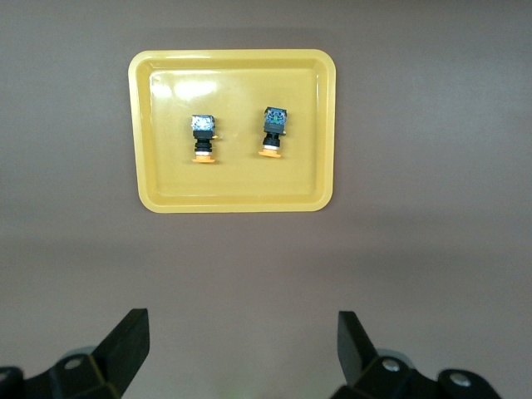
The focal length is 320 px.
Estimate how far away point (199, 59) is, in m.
0.518
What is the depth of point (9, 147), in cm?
56.1
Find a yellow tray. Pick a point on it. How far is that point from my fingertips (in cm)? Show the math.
Where the fingertips would meet: at (246, 317), depth ≈ 16.4 cm
Yellow tray: at (229, 85), depth ≈ 54.7 cm
Ahead = object depth - fingertip depth = 54.7 - 16.4 = 38.3 cm
Right of the fingertips ≈ -5.4 cm
Down from the fingertips ≈ -25.7 cm
Distance = √(ahead² + right² + down²) = √(38.3² + (-5.4)² + (-25.7)²) = 46.4 cm
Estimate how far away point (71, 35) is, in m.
0.528
